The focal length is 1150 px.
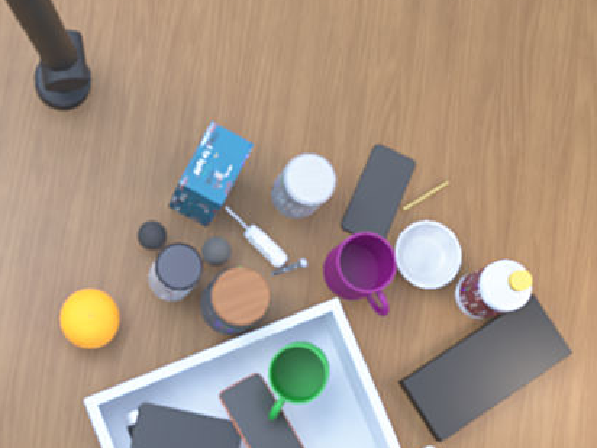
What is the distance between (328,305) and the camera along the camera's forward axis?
1627 millimetres

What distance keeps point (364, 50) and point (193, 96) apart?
0.276m

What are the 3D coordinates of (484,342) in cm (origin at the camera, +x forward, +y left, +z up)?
(171.4, -27.1, -17.4)

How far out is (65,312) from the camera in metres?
1.564

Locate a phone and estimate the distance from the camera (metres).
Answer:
(186, 438), 1.572 metres

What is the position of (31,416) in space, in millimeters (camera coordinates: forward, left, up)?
(1588, 375, -271)

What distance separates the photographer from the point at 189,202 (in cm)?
159.9

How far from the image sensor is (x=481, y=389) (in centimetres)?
170.0

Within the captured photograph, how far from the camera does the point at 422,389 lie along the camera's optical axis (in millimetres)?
1682

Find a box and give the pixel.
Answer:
[210, 174]

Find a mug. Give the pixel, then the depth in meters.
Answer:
(297,374), 1.617 meters

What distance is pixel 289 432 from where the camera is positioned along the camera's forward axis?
5.219 ft

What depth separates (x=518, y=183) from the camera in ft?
5.907

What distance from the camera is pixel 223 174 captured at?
1.543 m

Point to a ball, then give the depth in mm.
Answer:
[216, 251], 1642 mm
